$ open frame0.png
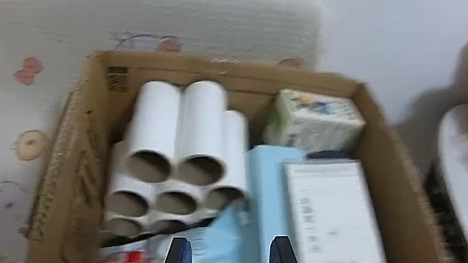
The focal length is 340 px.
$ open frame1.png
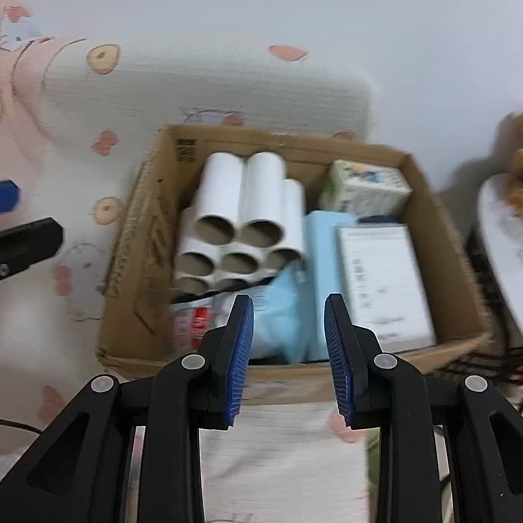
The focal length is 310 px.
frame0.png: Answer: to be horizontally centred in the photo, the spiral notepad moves left.
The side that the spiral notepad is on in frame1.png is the right.
